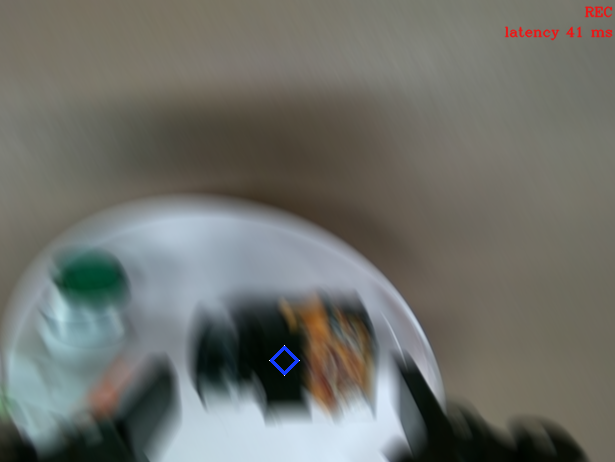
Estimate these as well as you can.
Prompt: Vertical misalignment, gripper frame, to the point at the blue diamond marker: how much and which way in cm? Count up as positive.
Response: 1.3

